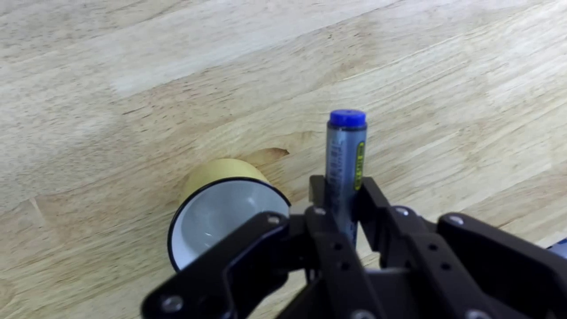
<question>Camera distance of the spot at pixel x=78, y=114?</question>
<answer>27.2cm</answer>
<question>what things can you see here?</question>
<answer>a marker or pen with a blue end, a yellow cup with a white inside, a black gripper and a wooden table.</answer>
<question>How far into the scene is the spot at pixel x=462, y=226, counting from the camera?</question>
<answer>11.6cm</answer>
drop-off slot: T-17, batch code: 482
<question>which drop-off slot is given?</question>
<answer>T-17</answer>
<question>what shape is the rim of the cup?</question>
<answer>the rim is round.</answer>
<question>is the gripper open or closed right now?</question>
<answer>it's closed around something.</answer>
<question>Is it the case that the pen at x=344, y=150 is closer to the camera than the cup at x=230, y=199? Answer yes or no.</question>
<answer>yes</answer>
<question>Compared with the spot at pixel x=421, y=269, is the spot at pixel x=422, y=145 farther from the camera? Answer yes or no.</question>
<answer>yes</answer>
